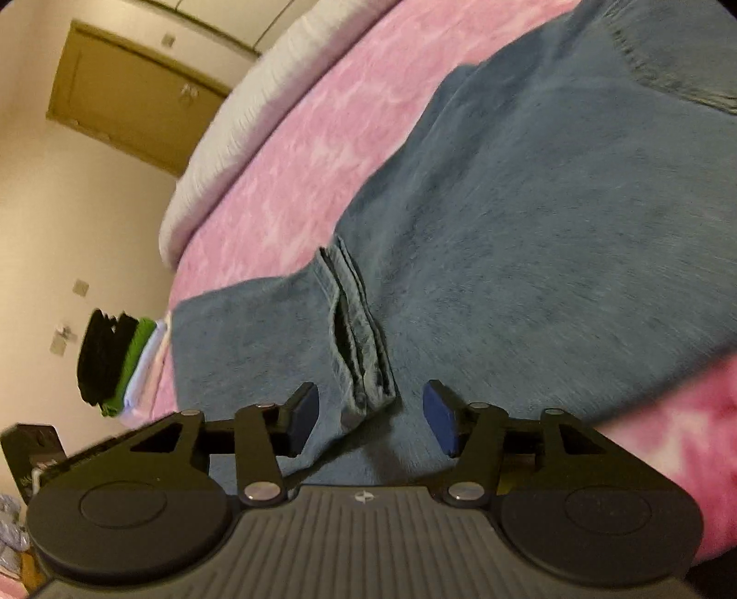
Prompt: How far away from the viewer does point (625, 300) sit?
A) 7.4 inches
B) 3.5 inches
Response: B

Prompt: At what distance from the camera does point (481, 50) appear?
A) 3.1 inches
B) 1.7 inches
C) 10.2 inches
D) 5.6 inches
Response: C

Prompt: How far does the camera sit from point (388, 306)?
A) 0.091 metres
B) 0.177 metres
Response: B

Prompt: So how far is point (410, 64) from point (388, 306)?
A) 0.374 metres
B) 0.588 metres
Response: A

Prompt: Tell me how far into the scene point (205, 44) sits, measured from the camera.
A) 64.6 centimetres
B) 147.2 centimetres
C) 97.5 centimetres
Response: B

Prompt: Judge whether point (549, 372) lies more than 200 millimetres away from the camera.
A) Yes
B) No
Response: B

